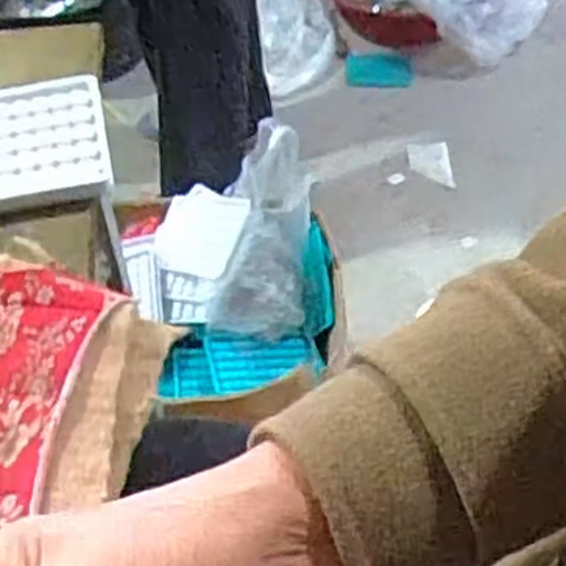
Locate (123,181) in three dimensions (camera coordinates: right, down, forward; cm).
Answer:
(-28.5, -18.0, 164.9)

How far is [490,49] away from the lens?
1.710m

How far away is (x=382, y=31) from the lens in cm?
179.0

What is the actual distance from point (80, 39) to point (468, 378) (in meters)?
0.417

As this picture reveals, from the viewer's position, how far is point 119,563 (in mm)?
241

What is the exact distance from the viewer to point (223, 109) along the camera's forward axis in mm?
1417

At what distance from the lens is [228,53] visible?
134.6 cm

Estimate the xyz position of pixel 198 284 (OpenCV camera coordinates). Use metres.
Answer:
(-0.091, 0.002, 0.986)

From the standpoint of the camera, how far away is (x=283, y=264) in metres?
1.008

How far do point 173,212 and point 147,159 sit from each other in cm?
61.5

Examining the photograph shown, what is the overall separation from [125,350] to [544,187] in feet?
4.232

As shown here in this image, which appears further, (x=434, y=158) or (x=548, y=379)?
(x=434, y=158)

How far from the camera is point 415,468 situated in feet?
0.920

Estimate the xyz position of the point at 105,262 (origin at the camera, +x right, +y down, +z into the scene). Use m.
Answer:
(-0.131, -0.014, 0.676)

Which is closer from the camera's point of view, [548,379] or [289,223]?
[548,379]

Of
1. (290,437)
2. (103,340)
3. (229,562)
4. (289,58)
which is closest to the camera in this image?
(229,562)

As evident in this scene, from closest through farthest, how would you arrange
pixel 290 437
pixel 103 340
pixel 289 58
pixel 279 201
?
pixel 290 437, pixel 103 340, pixel 279 201, pixel 289 58

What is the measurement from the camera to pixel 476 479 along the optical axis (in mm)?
285

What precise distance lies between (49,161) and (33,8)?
4.071 ft

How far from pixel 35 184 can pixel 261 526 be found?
0.313m

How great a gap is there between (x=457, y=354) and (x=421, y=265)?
3.868 feet

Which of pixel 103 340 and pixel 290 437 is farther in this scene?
pixel 103 340

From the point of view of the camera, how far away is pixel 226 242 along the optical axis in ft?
3.193
